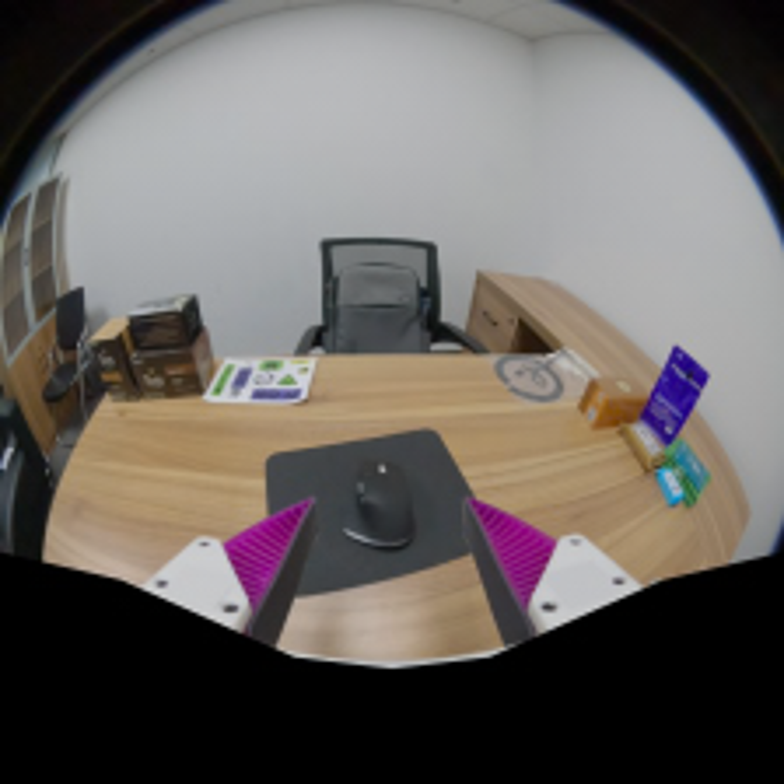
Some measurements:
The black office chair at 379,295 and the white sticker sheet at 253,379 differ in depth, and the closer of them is the white sticker sheet.
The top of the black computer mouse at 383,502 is 1.1 in above the tabletop.
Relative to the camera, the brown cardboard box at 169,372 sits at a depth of 17.1 in.
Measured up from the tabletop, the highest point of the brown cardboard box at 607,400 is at 3.1 in.
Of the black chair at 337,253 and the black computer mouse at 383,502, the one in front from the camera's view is the black computer mouse.
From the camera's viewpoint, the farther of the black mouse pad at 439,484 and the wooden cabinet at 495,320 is the wooden cabinet.
